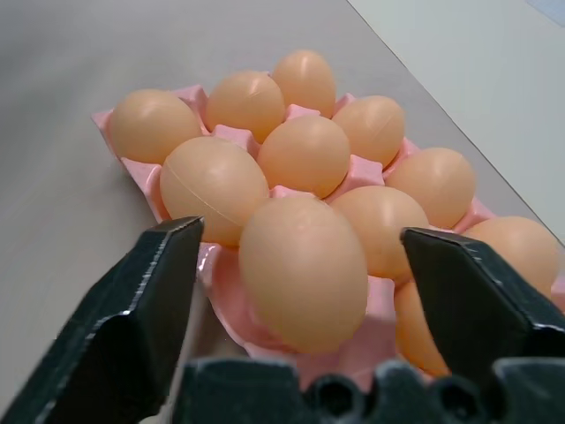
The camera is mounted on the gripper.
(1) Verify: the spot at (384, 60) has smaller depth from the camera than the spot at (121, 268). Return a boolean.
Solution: False
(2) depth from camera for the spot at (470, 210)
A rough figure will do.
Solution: 0.14 m
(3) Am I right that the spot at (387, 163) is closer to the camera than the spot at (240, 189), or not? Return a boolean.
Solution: False
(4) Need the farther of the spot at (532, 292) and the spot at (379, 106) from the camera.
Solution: The spot at (379, 106)
